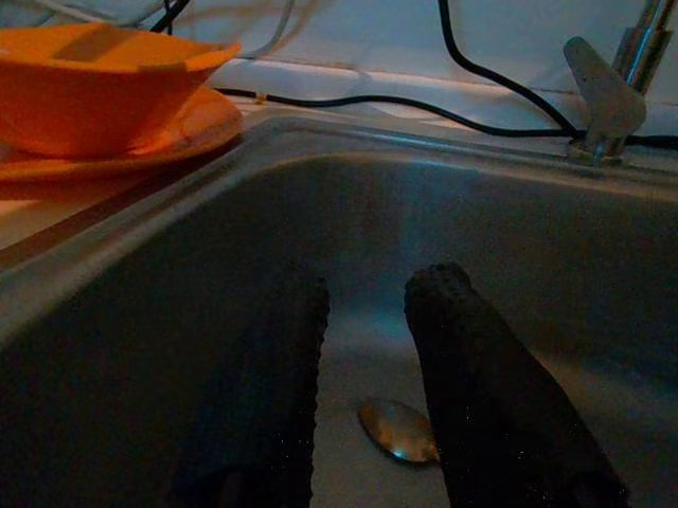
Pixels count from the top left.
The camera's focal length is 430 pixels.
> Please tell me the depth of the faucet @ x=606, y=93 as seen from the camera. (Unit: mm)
271 millimetres
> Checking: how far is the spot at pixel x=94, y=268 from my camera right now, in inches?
6.9 inches
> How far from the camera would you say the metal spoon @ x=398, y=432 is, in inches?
12.0 inches
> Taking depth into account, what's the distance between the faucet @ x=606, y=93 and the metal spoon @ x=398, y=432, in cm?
26.6 centimetres
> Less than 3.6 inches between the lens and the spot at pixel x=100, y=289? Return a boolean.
False
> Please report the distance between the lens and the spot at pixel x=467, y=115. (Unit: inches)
14.5 inches
